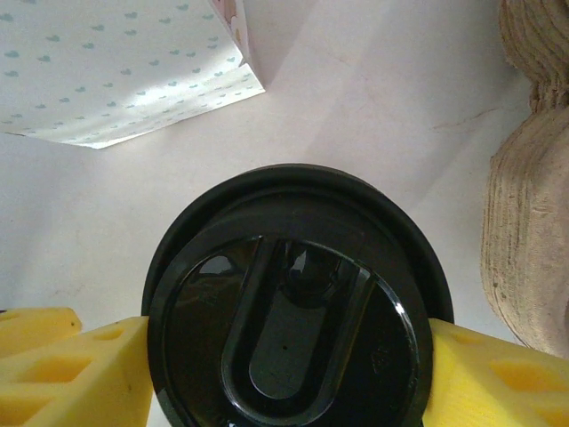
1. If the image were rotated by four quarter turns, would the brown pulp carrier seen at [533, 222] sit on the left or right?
right
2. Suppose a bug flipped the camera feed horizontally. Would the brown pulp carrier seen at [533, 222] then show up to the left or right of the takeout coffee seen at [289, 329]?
left
